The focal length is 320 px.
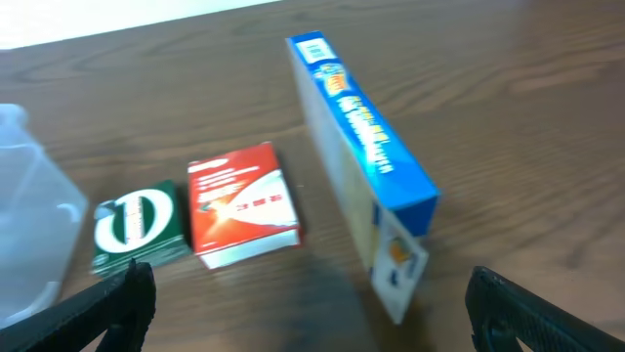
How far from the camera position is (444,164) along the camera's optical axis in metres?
0.28

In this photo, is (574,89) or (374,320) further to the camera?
(574,89)

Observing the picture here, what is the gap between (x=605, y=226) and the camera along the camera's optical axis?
8.86 inches

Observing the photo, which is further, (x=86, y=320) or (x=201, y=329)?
(x=201, y=329)

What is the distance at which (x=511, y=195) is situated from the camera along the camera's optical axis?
249 millimetres

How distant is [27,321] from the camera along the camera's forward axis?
0.06 meters

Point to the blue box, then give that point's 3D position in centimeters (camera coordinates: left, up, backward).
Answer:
[366, 155], at (-2.8, 0.9, -15.5)

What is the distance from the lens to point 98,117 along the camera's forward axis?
0.37m

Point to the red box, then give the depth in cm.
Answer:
(240, 203), 23.3 cm

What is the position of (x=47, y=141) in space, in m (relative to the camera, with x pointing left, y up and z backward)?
(0.291, 0.037, -0.348)

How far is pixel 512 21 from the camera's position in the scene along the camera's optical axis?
422 millimetres

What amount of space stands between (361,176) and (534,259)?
5.99 inches

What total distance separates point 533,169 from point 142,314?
0.29 meters

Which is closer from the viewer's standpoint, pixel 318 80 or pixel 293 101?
pixel 318 80

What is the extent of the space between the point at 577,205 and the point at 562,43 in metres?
0.25

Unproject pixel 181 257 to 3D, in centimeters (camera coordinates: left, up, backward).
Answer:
(9.8, -6.3, -24.1)

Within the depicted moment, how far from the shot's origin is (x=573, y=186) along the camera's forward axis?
0.815 ft

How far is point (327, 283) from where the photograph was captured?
0.716 ft

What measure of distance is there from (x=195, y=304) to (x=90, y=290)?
0.16m
